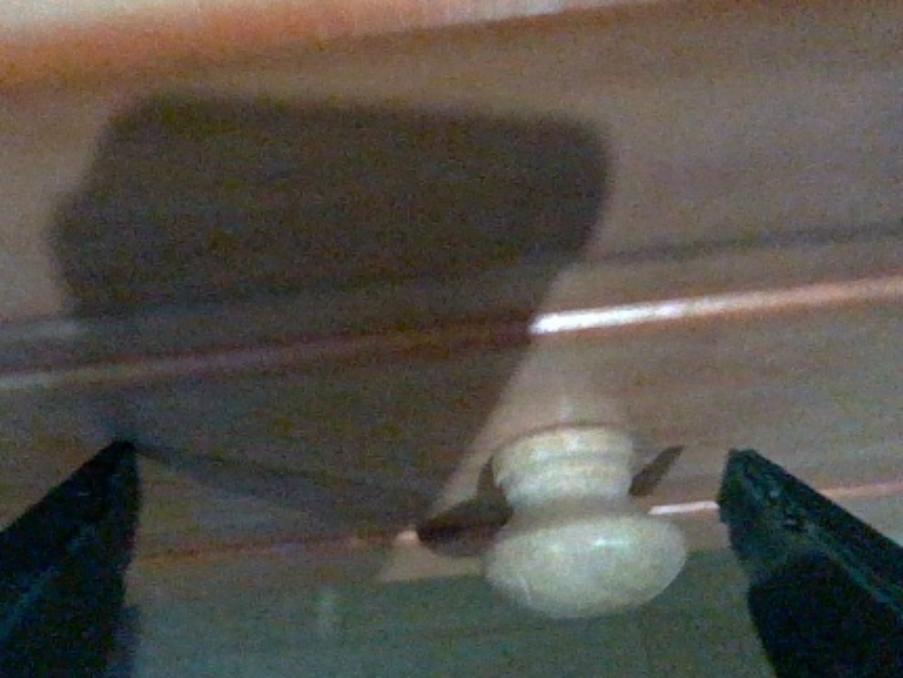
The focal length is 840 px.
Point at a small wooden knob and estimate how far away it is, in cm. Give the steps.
Pixel: (576, 553)
Endpoints: (585, 427), (585, 616)
Span in the image = 616 - 427 = 189 px
True span ≈ 2.1 cm
Distance = focal length × true span / span in the image = 840 × 2.1 / 189 = 9.3 cm
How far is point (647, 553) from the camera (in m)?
0.092
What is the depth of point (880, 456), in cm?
11.3
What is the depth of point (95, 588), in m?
0.084
